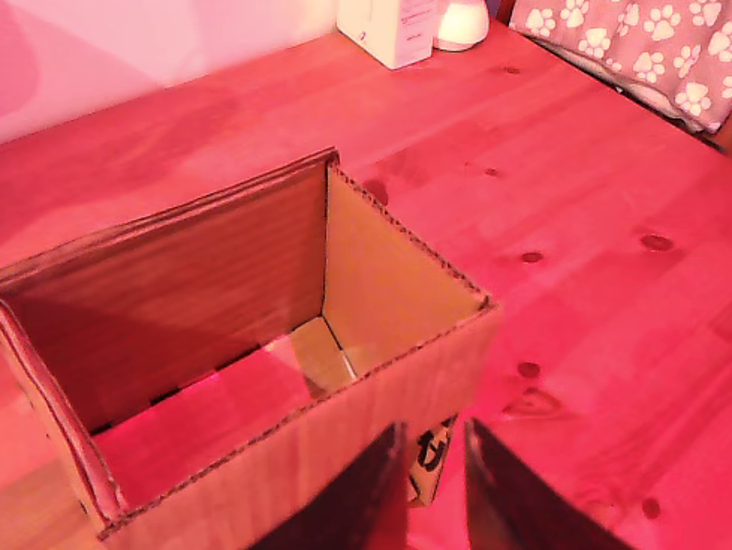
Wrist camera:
Report the depth value at the cardboard box @ column 433, row 456. Answer in m. Answer: 0.342
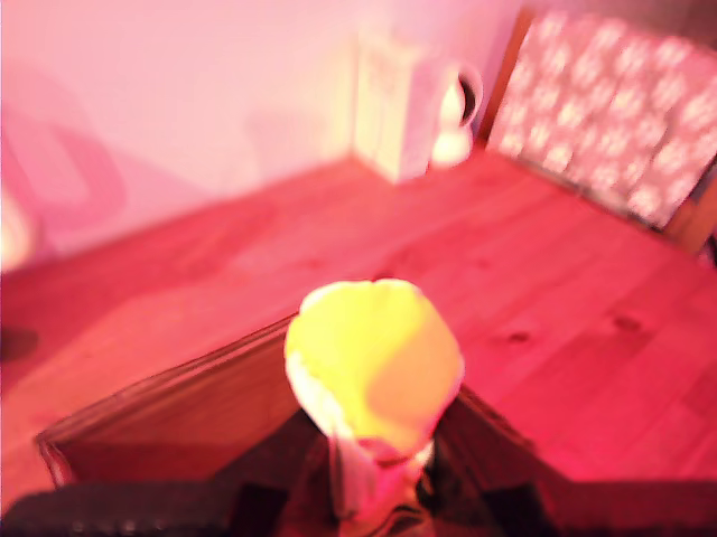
Report the depth value at the footbag @ column 372, row 363. Answer in m. Answer: 0.092
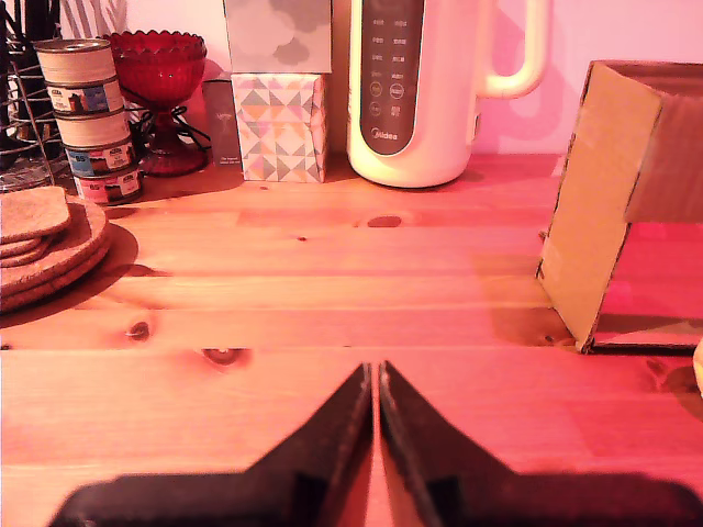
Report the depth value at the wooden counter @ column 276, row 318. Answer in m. Answer: 0.367
